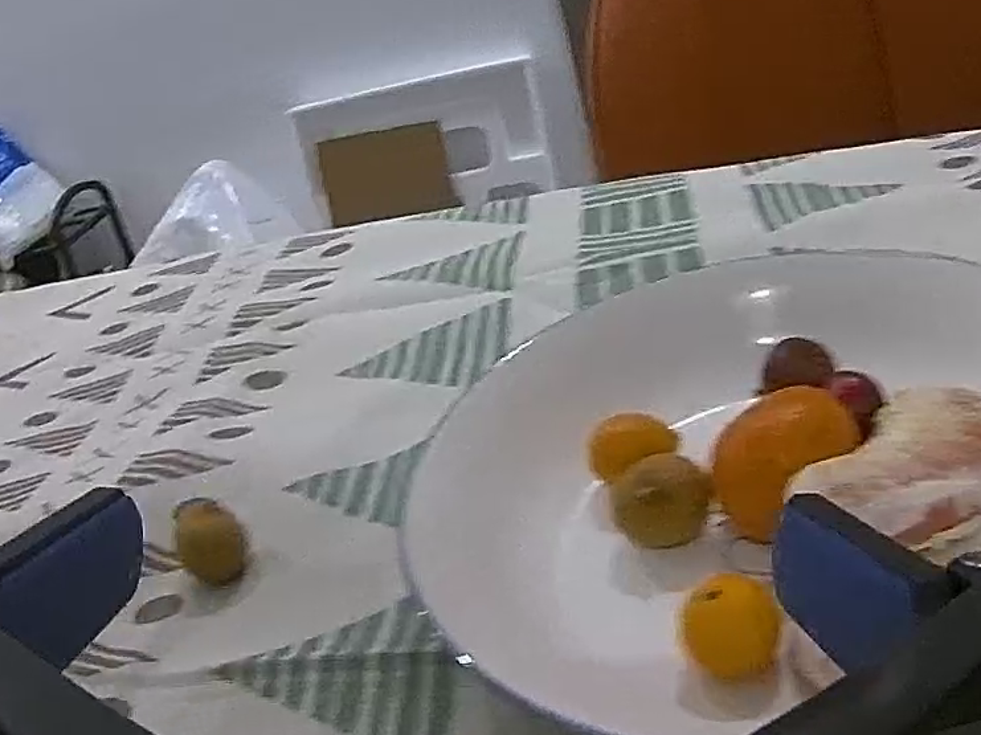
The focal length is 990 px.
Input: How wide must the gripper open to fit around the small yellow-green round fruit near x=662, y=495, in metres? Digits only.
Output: 0.026
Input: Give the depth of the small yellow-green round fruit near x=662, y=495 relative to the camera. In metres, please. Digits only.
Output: 0.249
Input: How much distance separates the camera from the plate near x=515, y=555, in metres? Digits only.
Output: 0.256
